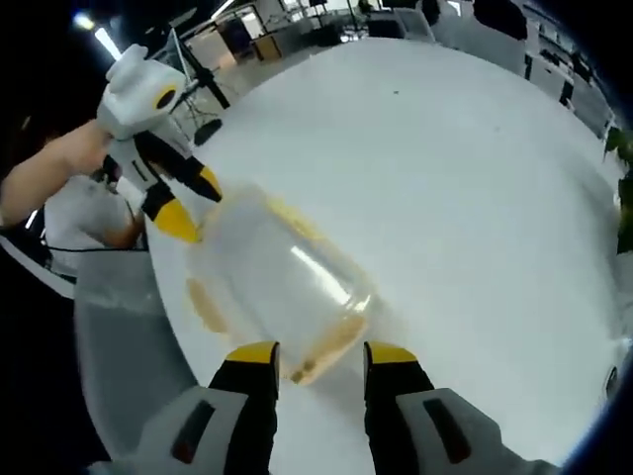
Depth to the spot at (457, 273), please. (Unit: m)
Maybe 0.178 m.
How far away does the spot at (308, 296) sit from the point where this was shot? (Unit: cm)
Estimated at 21.7 cm.
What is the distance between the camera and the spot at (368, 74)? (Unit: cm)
Somewhere near 39.2 cm.
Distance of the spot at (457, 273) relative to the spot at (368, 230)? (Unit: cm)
Somewhere around 10.8 cm.
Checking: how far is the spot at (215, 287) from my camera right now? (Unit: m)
The camera is 0.257 m from the spot at (215, 287).
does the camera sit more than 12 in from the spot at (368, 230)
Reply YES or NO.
NO.
